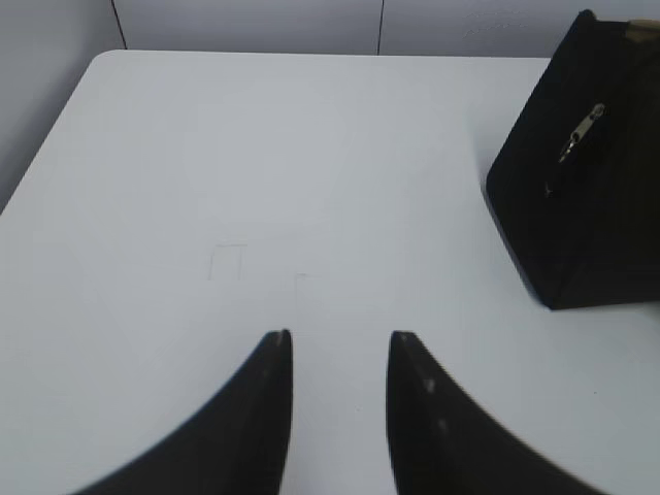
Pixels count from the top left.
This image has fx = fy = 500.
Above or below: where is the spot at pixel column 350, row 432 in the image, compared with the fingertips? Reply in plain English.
The spot at pixel column 350, row 432 appears below the fingertips in the image.

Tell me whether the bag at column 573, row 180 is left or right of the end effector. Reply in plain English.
In this image, the bag at column 573, row 180 sits on the gripper's right.

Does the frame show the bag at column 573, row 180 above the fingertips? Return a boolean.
True.

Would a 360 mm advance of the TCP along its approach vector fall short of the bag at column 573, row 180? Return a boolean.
False

